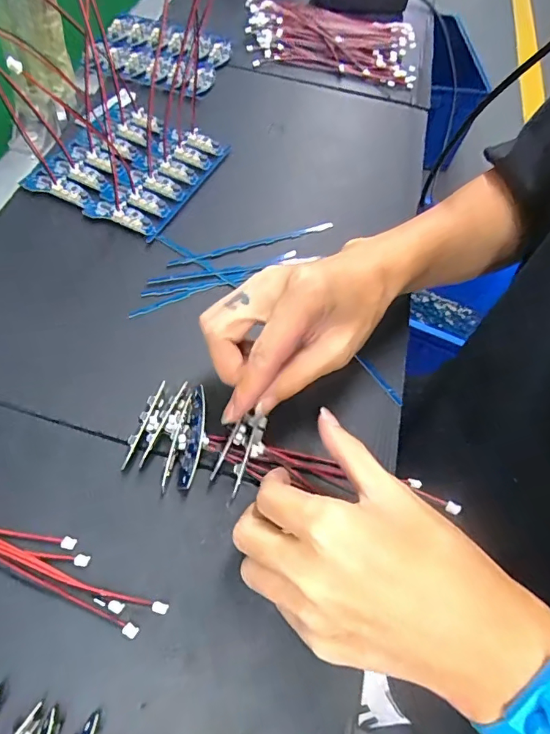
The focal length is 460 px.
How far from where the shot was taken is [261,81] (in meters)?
0.551

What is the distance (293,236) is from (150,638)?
0.329 meters

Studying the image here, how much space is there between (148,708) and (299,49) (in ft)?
2.227

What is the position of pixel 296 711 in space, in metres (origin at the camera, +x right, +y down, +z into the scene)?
(0.008, 0.176, 0.241)

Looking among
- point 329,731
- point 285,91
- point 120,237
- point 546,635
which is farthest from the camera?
point 285,91

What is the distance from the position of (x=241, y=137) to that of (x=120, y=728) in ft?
1.641

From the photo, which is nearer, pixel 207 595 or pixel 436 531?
pixel 436 531

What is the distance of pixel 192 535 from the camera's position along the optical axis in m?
0.276

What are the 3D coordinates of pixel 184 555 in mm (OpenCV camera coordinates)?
(-56, 111, 270)

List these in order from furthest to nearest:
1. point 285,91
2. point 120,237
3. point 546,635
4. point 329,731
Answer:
point 285,91 → point 120,237 → point 329,731 → point 546,635

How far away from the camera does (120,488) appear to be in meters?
0.283

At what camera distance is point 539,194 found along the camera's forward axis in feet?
1.104

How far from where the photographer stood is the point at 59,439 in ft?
0.961

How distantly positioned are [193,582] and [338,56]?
61.6 cm

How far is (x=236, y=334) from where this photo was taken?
259 millimetres

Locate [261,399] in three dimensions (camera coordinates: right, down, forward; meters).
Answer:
(-0.010, 0.018, 0.260)

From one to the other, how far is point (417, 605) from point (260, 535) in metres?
0.075

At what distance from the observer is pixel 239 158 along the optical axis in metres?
0.472

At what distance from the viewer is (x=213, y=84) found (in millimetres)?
526

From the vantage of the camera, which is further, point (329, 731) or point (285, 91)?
point (285, 91)

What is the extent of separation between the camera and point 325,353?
27.1cm

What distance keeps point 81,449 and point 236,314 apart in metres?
0.140

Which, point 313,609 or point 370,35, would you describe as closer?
point 313,609
